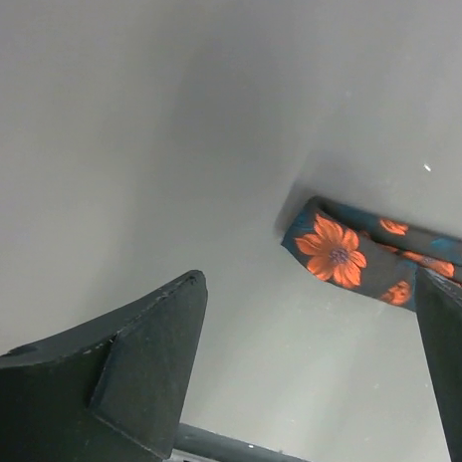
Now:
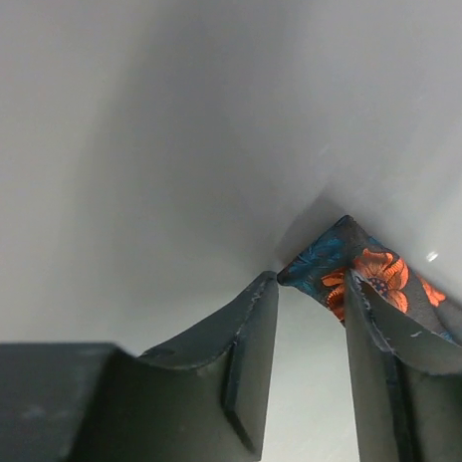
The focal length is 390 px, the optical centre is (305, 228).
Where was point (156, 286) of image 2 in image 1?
[249, 186]
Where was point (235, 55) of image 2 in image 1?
[293, 40]
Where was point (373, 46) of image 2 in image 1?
[373, 30]
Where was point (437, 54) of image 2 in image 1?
[414, 32]
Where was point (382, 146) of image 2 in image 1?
[385, 92]
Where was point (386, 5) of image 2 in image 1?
[379, 6]
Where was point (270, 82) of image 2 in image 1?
[314, 55]
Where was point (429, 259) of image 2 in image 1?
[425, 170]
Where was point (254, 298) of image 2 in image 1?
on the gripper
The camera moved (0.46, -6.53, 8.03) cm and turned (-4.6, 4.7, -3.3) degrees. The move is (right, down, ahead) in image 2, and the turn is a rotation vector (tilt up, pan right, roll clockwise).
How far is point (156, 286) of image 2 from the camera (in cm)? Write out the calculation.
In image 1: (249, 186)
Lens distortion: small
Corrected for the turn = (249, 186) rotated by (4.6, -4.7, 3.3) degrees = (218, 149)
Shift in y = 149 - 286 = -137 px
Pixels from centre = 149 - 228 = -79 px
Depth = (focal length × move down - pixels from centre × move ahead) / shift = (390 × (-6.53) - (-79) × 8.03) / (-137) = (-2546.7 - (-634.37)) / (-137) = -1912.33 / (-137) = 14.0 cm
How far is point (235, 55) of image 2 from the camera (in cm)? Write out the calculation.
In image 1: (293, 40)
Lens distortion: small
Corrected for the turn = (293, 40) rotated by (4.6, -4.7, 3.3) degrees = (272, -3)
Shift in y = -3 - 55 = -58 px
Pixels from centre = -3 - 228 = -231 px
Depth = (focal length × move down - pixels from centre × move ahead) / shift = (390 × (-6.53) - (-231) × 8.03) / (-58) = (-2546.7 - (-1854.93)) / (-58) = -691.77 / (-58) = 11.9 cm
